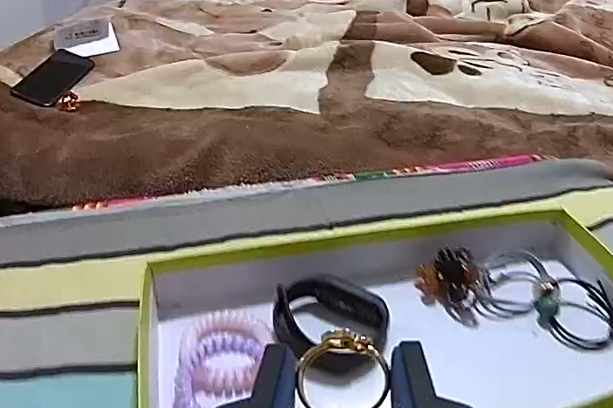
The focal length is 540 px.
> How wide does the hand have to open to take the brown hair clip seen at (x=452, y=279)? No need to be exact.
About 4 cm, judging by the image.
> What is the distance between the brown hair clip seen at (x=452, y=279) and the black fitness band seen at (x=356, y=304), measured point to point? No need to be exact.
The distance is about 6 cm.
